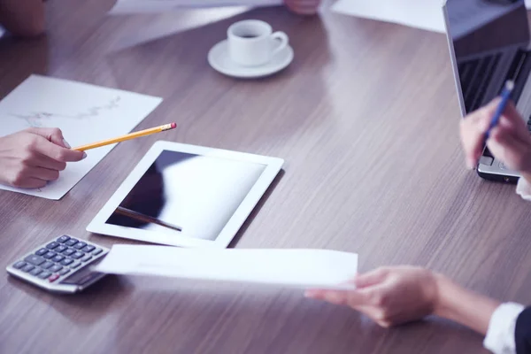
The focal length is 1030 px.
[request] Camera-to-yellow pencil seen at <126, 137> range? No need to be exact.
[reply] Along the camera's viewing axis, the yellow pencil seen at <126, 137> is 1.4 metres out.
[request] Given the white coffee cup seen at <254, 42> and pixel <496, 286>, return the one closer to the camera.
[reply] Between the white coffee cup seen at <254, 42> and pixel <496, 286>, the one closer to the camera is pixel <496, 286>.
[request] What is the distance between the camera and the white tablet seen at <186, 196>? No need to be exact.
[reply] Seen from the camera, the white tablet seen at <186, 196> lies at a depth of 1.3 metres.
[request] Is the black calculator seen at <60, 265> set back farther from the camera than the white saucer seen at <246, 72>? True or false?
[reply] False
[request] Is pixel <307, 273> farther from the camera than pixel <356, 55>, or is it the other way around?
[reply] Of pixel <307, 273> and pixel <356, 55>, the camera is farther from pixel <356, 55>.
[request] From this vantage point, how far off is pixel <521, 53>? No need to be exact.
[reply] The camera sees pixel <521, 53> at a depth of 1.4 metres.
